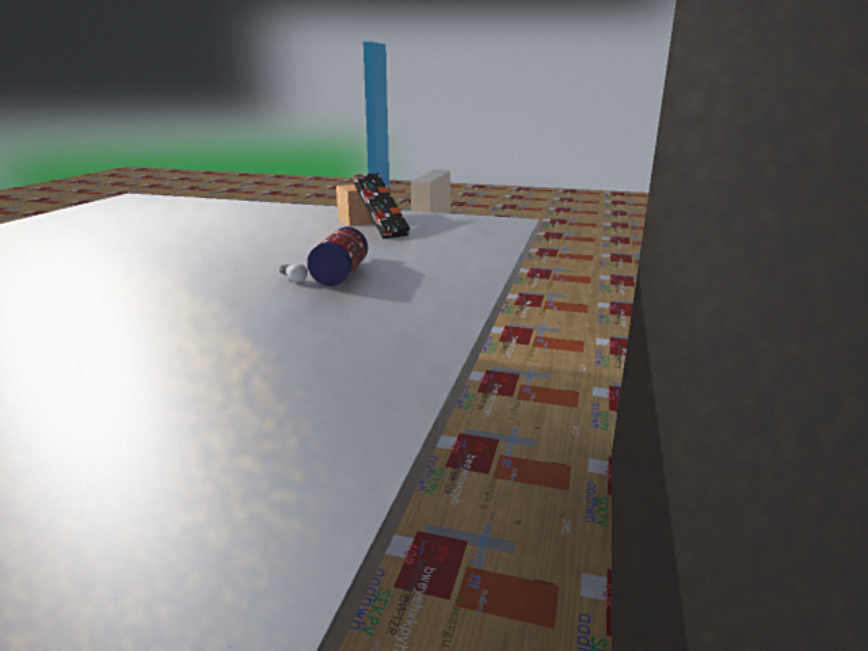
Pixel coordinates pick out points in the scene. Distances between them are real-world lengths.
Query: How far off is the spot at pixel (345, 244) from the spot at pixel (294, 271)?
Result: Around 0.090 m.
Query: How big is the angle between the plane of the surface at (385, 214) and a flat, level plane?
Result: Around 29 deg.
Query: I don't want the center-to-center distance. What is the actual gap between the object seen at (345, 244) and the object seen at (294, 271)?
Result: Around 0.008 m.
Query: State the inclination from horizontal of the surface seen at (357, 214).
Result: Around 90 deg.
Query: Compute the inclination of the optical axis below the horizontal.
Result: Around 23 deg.
